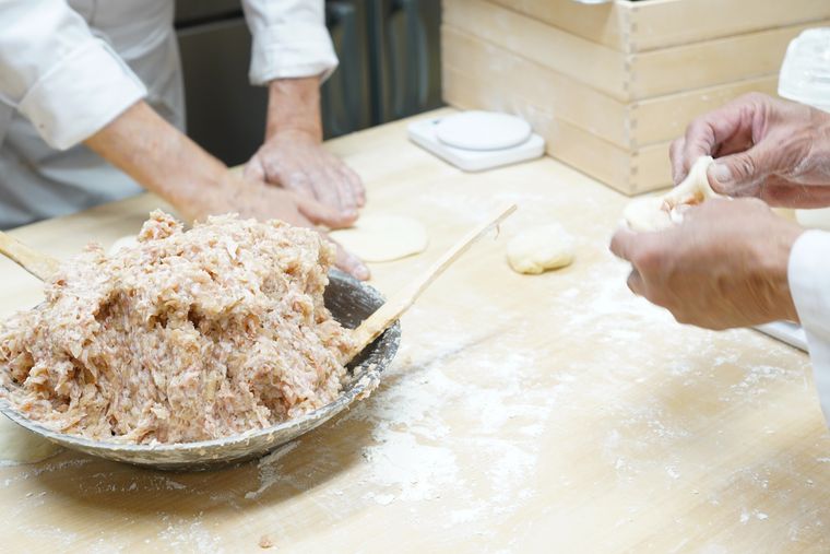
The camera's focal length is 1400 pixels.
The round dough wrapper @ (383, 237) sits 158 cm from the camera.
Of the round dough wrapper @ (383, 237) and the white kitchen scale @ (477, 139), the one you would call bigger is the white kitchen scale.
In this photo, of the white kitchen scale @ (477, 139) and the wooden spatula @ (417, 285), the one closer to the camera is the wooden spatula.
